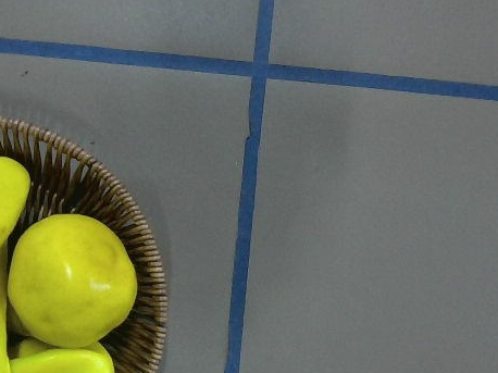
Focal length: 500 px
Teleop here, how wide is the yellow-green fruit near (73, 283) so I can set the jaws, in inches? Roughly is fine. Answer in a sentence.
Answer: The breadth of the yellow-green fruit near (73, 283) is about 3 inches.
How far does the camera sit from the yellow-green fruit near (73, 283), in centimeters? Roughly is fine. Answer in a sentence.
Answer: Relative to the camera, the yellow-green fruit near (73, 283) sits at a depth of 26 centimeters.
